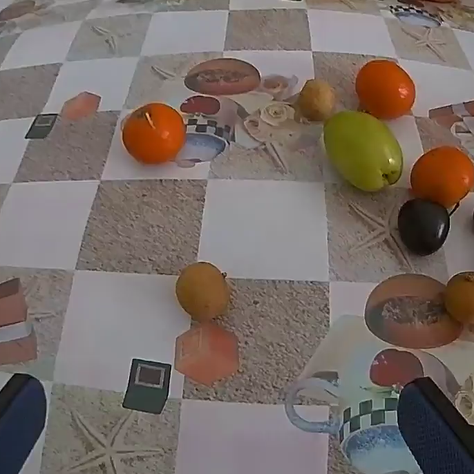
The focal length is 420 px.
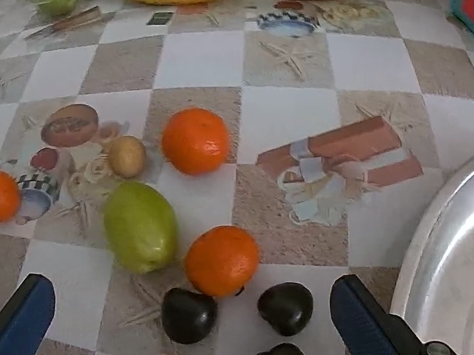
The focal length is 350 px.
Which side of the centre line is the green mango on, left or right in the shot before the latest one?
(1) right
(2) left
(1) right
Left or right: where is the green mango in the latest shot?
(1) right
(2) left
(2) left
